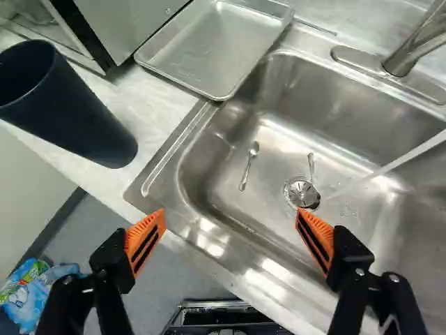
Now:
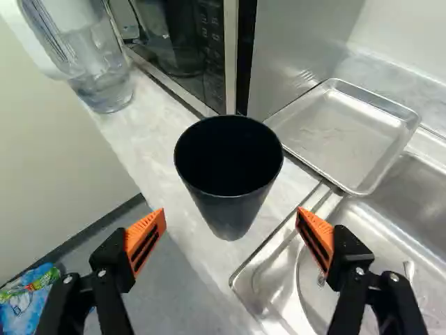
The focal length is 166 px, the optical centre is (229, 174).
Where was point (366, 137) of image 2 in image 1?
[247, 45]
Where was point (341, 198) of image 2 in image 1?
[217, 109]
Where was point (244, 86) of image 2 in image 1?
[72, 12]
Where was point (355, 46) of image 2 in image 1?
out of view
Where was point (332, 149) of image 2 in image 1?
[212, 65]
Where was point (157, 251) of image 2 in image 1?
hidden
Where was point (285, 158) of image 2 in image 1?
[168, 84]
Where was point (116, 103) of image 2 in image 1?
out of view
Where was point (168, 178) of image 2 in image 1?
hidden
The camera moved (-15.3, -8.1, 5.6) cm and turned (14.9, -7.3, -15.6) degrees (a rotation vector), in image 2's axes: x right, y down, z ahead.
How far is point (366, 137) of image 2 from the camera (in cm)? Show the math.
Same point in image 1: (247, 45)
Lens distortion: small
With the camera's turn undone = (247, 45) rotated by (-14.9, 7.3, 15.6) degrees = (290, 111)
Parallax in x = 290 − 366 = -76 px
Pixels from centre = 290 − 229 = 61 px
Depth = (focal length × move right − pixels from centre × move ahead) / parallax = (166 × (-15.3) − 61 × 5.6) / (-76) = (-2539.8 − 341.6) / (-76) = -2881.4 / (-76) = 37.9 cm
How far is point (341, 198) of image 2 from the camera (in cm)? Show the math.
Same point in image 1: (217, 109)
Lens distortion: small
With the camera's turn undone = (217, 109) rotated by (-14.9, 7.3, 15.6) degrees = (249, 157)
Parallax in x = 249 − 341 = -92 px
Pixels from centre = 249 − 229 = 20 px
Depth = (focal length × move right − pixels from centre × move ahead) / parallax = (166 × (-15.3) − 20 × 5.6) / (-92) = (-2539.8 − 112) / (-92) = -2651.8 / (-92) = 28.8 cm
